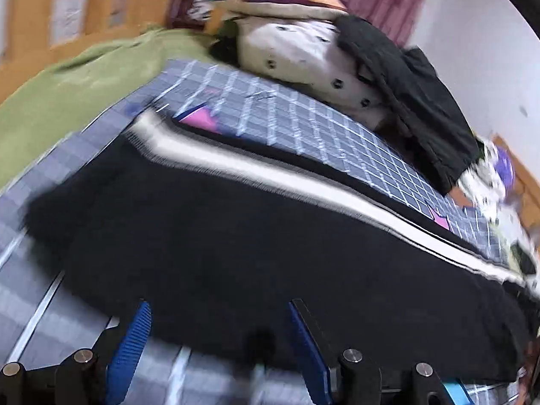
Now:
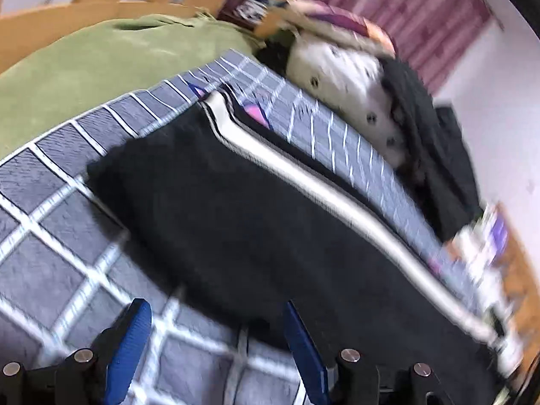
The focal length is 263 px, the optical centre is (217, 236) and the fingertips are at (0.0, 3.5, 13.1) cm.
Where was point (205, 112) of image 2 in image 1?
[128, 138]
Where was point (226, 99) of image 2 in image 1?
[155, 117]
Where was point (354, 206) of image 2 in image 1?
[321, 184]
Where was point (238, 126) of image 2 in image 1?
[173, 138]
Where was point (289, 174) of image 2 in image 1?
[237, 170]
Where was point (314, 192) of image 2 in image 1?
[270, 181]
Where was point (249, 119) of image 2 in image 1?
[189, 127]
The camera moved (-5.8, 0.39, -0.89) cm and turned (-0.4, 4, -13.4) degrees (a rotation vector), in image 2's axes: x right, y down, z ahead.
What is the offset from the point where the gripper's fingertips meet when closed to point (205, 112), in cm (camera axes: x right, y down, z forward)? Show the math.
Match in image 1: (128, 138)
Lens distortion: large, but it has little effect on this depth
Without the rotation = (128, 138) rotated by (0.4, -4, 13.4) degrees = (133, 113)
Shift in x = 133 − 205 = -72 px
Pixels from centre = 133 − 217 = -84 px
Depth = (focal length × move right − pixels from centre × move ahead) ÷ shift = (263 × (-5.8) − (-84) × (-0.89)) ÷ (-72) = (-1525.4 − 74.76) ÷ (-72) = -1600.16 ÷ (-72) = 22.2 cm
Right of the camera ≈ -1.1 cm
Down from the camera ≈ -11.5 cm
Offset = (right, down, depth) − fingertips = (-1.1, -11.5, 22.2) − (0.0, 3.5, 13.1) = (-1.1, -15.0, 9.1) cm
Would closing now pinch that exact spot? no
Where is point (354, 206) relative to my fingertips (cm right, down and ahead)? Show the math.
Match in image 1: (321, 184)
Lens distortion: too large to triangulate
Depth by eye ≈ 28.1 cm
Right of the camera ≈ 16.1 cm
Down from the camera ≈ -3.6 cm
Offset = (right, down, depth) − fingertips = (16.1, -3.6, 28.1) − (0.0, 3.5, 13.1) = (16.1, -7.1, 15.0) cm
Would closing now pinch that exact spot? no
